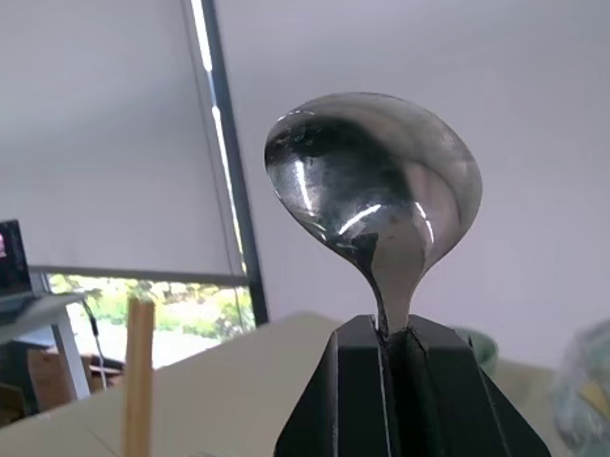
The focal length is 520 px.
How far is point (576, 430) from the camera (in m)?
0.359
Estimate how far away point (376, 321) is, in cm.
10.1
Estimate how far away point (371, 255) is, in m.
0.098
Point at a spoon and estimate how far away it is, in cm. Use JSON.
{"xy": [375, 185], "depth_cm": 9.9}
